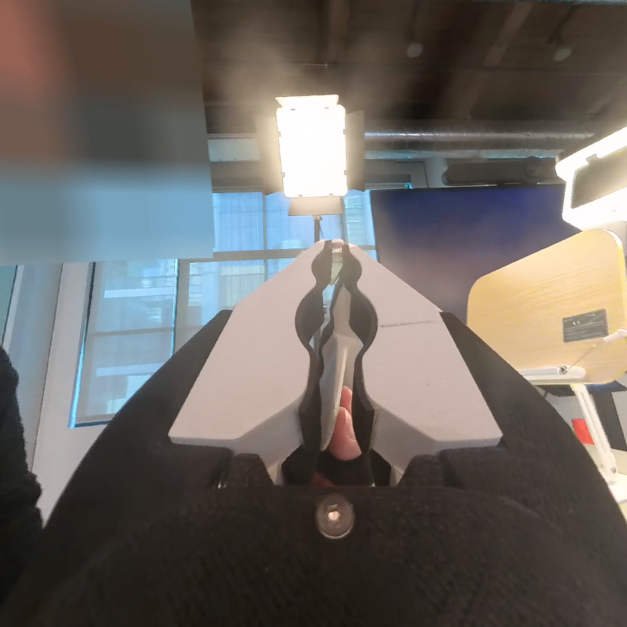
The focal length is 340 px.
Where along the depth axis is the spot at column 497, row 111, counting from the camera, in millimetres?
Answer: Approx. 2954 mm.
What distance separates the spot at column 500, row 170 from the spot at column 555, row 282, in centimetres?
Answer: Approx. 141.3 cm.
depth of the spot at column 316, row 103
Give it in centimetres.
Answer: Approx. 94.6 cm.
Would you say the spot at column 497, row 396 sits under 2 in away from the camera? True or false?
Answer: False.
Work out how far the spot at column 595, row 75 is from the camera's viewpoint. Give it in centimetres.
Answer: Approx. 255.2 cm.
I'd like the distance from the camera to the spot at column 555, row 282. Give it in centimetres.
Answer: Approx. 54.9 cm.
